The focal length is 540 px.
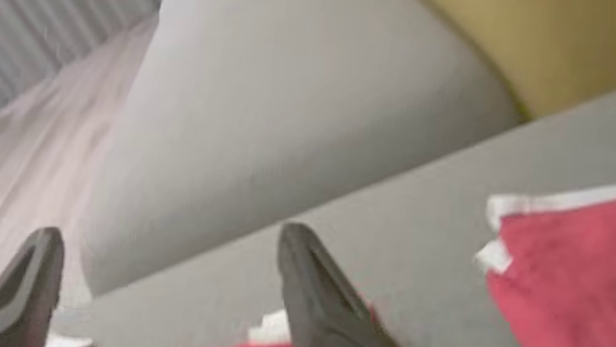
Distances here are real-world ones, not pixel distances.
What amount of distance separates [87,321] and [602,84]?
506 mm

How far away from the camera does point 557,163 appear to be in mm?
405

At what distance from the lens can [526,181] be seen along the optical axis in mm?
398

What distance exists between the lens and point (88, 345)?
16.63 inches

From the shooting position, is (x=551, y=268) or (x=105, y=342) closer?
(x=551, y=268)

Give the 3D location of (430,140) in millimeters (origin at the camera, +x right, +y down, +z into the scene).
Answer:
(122, -34, 614)

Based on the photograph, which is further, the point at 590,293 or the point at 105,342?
the point at 105,342

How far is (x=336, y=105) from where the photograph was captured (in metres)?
0.64

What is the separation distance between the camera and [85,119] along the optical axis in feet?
7.78

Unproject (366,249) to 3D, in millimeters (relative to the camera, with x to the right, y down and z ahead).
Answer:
(38, 54, 394)

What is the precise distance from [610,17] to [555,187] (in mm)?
204

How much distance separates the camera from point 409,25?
28.70 inches

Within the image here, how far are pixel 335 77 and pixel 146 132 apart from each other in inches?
12.11

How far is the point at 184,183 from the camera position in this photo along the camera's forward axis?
658 millimetres

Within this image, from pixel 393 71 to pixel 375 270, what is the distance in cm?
33.9

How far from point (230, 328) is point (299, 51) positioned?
19.61 inches

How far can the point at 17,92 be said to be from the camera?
380.3 centimetres

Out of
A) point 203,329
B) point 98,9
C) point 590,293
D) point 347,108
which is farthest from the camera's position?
point 98,9

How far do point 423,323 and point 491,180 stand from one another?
0.444 feet

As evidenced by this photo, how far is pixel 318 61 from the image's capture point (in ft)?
2.41

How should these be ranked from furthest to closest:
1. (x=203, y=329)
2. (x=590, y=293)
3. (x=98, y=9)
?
1. (x=98, y=9)
2. (x=203, y=329)
3. (x=590, y=293)

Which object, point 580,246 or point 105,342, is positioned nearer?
point 580,246

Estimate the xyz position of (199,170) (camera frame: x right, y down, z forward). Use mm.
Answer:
(-135, -4, 663)
